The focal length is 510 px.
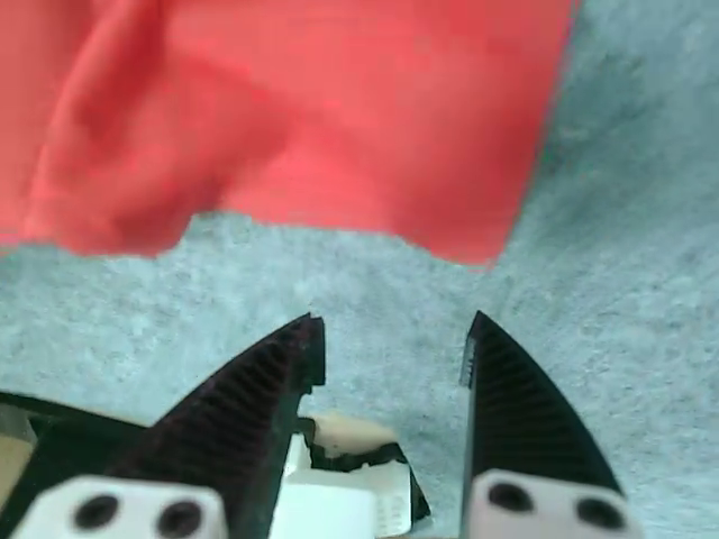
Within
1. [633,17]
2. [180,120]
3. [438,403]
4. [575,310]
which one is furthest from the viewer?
[438,403]

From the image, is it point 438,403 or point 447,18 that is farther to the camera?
point 438,403

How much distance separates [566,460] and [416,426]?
139 mm

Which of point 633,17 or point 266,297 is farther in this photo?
point 266,297

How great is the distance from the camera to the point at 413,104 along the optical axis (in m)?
0.117

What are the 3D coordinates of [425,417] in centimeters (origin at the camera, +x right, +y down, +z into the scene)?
(2.9, 6.3, 21.2)

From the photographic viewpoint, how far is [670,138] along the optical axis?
0.388ft

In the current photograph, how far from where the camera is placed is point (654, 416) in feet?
0.654

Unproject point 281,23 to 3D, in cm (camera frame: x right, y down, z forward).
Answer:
(-1.5, -5.0, 10.7)

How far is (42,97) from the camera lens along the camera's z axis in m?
0.121

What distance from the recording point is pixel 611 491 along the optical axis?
77 millimetres

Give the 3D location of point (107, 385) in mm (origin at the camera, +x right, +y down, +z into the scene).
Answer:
(-102, 50, 211)

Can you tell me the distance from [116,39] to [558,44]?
93 millimetres

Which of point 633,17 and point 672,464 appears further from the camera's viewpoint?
point 672,464

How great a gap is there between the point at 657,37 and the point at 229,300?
13.6 centimetres

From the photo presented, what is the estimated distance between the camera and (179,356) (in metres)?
0.193

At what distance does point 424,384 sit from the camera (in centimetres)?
19.6

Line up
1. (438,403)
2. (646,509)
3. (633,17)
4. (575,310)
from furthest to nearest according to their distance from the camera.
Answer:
(646,509), (438,403), (575,310), (633,17)

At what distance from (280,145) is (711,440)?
0.692 ft

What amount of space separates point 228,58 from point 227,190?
0.116 feet

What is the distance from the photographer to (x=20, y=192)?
0.140 m

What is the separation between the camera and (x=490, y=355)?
0.369 feet

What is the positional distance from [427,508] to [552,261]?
0.576ft
